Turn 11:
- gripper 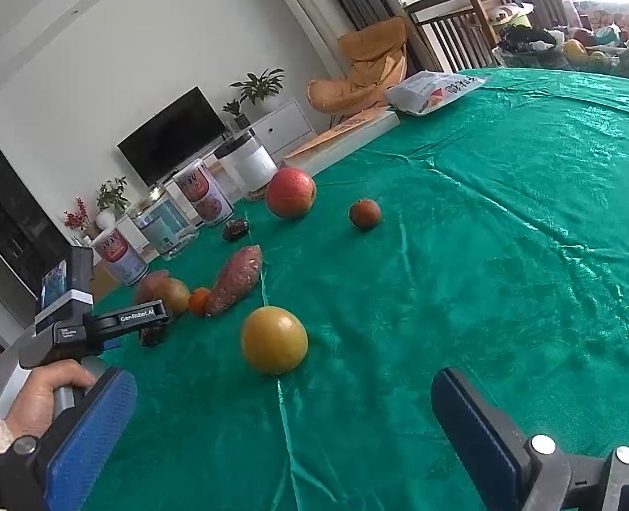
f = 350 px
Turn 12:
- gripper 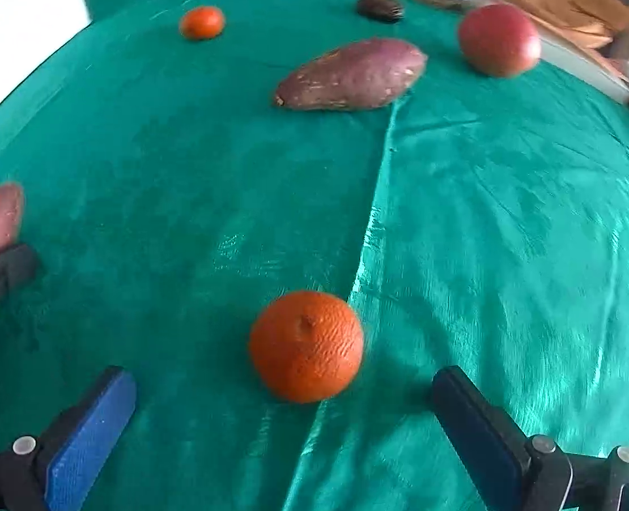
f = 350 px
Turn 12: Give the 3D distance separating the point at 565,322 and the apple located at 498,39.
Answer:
approx. 0.20 metres
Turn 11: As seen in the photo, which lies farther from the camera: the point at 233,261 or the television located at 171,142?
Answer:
the television located at 171,142
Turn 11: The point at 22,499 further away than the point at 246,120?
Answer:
no
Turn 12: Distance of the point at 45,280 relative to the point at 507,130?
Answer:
approx. 0.28 metres
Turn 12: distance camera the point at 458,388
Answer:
approx. 0.10 metres
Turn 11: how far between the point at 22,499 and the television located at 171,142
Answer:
approx. 3.13 metres
